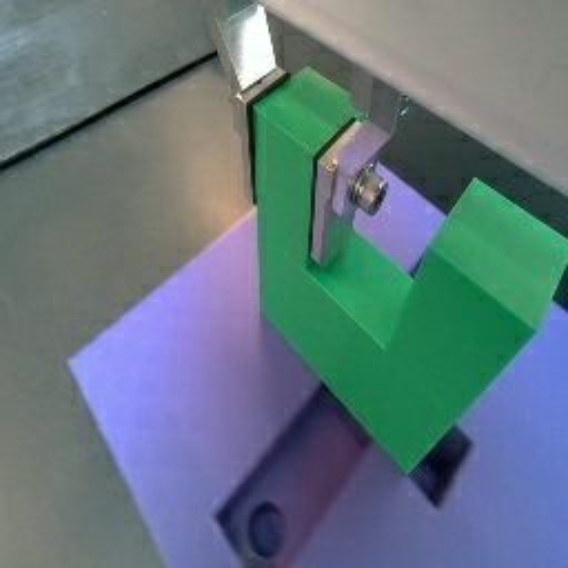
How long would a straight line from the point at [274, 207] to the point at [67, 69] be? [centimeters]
33.0 centimeters.
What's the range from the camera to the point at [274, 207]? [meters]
0.145 meters.
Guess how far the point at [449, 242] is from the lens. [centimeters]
9.7 centimeters.
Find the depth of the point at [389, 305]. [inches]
5.6 inches.
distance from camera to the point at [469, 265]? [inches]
3.7 inches.
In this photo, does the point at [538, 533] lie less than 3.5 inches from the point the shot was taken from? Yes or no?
No.
